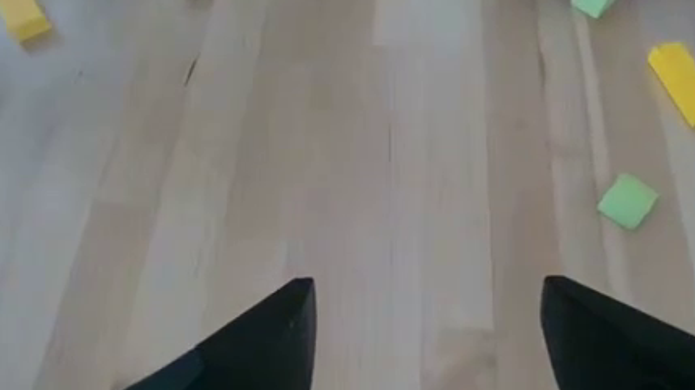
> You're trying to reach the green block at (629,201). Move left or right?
right
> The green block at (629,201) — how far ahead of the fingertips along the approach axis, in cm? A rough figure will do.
26
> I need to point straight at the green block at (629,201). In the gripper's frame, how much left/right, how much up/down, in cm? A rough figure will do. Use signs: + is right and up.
[17, -6]
